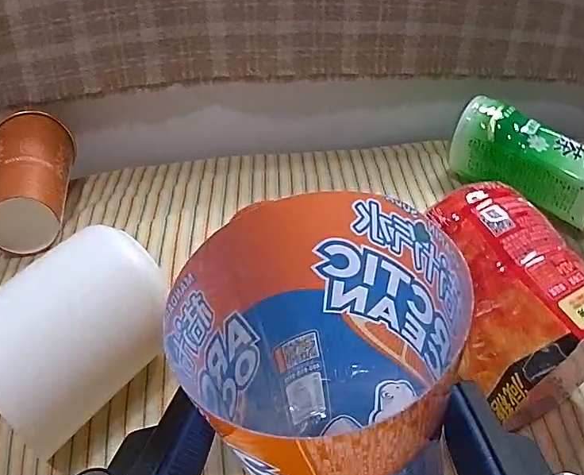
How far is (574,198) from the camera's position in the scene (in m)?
0.295

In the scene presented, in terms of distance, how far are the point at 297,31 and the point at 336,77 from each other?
5.2 cm

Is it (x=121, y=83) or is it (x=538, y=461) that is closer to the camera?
(x=538, y=461)

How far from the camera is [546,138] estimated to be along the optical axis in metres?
0.310

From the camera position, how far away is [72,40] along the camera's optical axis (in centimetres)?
30.6

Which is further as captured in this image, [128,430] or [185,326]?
[128,430]

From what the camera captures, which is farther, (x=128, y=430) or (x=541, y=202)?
(x=541, y=202)

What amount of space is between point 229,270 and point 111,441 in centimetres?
14.4

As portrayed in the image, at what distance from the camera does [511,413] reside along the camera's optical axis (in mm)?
175

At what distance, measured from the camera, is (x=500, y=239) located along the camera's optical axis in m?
0.194

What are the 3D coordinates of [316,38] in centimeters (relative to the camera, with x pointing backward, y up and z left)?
(-34.0, 14.7, -1.6)

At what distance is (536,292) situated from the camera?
0.577ft

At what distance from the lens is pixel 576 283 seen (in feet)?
0.576

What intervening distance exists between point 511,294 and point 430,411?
0.111m

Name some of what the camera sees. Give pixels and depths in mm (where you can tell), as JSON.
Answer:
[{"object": "blue-and-orange cup", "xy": [325, 367]}, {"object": "plaid blanket", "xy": [246, 17], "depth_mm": 321}]

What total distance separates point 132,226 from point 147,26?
142 millimetres

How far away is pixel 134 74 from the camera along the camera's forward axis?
33.5 centimetres

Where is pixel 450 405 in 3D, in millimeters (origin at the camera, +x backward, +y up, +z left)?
(-104, -39, -36)
